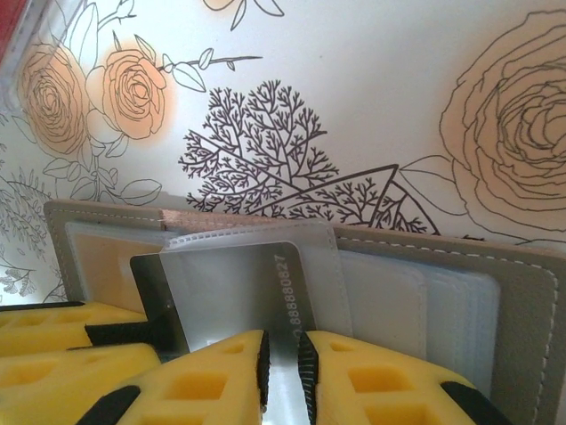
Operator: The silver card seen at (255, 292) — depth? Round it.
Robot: About 9 centimeters.
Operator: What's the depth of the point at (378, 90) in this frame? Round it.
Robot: That's 7 centimeters.
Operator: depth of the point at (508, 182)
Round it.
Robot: That's 7 centimeters.
